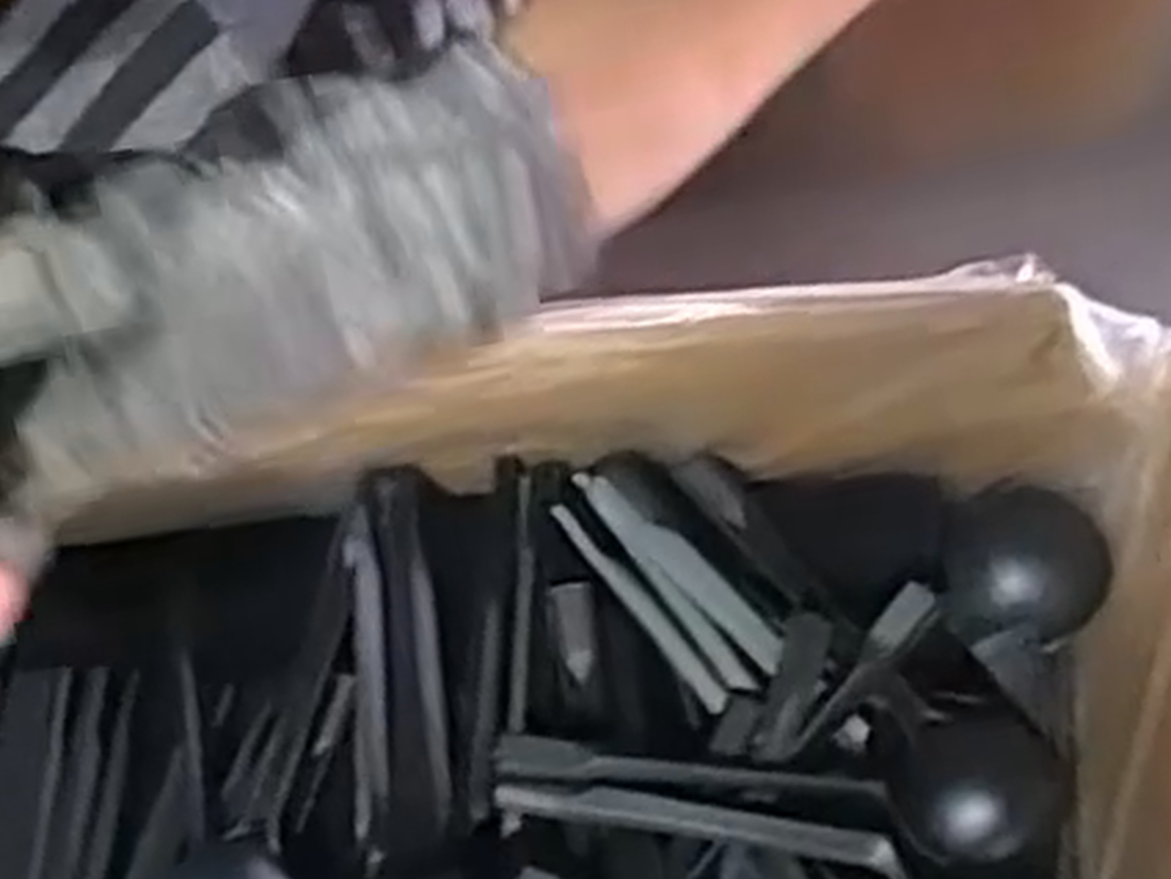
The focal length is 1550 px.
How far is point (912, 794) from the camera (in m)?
0.388
